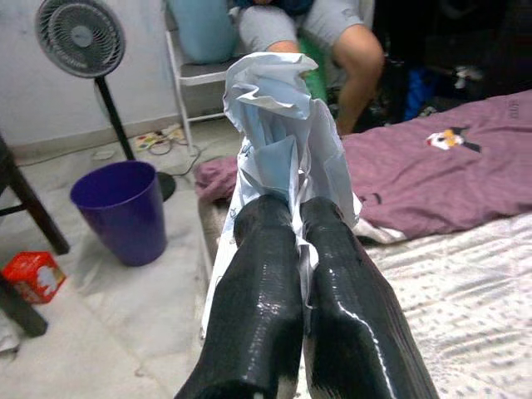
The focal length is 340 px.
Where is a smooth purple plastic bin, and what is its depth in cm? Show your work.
Pixel: (113, 215)
Edges: (96, 234), (159, 190)
Size in the image = √((159 − 96)² + (234 − 190)²) = 77 px
True size ≈ 22.4 cm
Depth = focal length × true size / size in the image = 340 × 22.4 / 77 = 98.9 cm
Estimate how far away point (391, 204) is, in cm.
63.0
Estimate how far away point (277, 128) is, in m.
0.097
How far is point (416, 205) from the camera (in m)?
0.616
